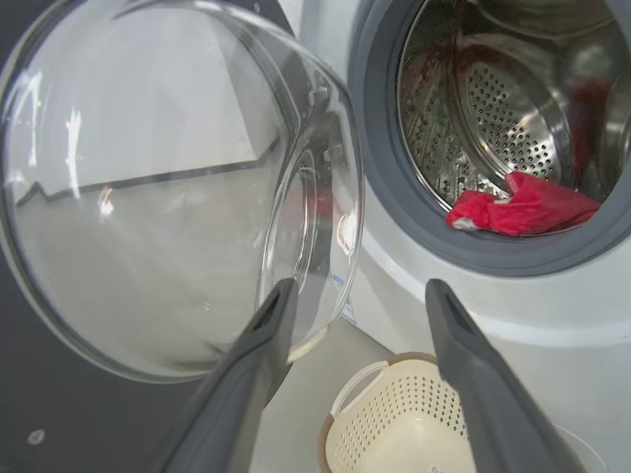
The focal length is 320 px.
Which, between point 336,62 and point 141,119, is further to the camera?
point 336,62

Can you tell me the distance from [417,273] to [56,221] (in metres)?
0.397

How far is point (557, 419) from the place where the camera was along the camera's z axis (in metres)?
0.350

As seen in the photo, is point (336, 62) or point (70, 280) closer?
point (70, 280)

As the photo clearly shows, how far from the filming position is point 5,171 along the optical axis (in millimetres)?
152

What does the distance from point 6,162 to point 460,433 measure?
57.7 cm

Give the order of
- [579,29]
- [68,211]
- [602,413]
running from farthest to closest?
1. [579,29]
2. [602,413]
3. [68,211]

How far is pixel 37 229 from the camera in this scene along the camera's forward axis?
0.165m

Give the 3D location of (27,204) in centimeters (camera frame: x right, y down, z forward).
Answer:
(-13.5, -1.5, 16.1)

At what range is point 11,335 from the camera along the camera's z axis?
15.6 cm

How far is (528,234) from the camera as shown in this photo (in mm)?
349

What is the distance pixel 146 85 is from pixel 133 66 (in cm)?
1.1

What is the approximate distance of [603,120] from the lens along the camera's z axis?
443 millimetres

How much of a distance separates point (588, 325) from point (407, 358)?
0.812 feet

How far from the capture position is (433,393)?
48.0cm

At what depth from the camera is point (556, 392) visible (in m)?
0.332

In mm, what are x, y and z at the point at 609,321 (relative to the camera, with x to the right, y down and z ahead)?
(265, 77, 261)

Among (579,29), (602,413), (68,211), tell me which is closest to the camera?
(68,211)

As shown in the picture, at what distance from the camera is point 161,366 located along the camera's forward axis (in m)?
0.214

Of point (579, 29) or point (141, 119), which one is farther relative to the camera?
point (579, 29)

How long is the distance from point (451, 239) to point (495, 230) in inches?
2.12

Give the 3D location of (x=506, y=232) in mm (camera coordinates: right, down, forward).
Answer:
(227, -5, 364)

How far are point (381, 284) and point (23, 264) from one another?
17.29 inches
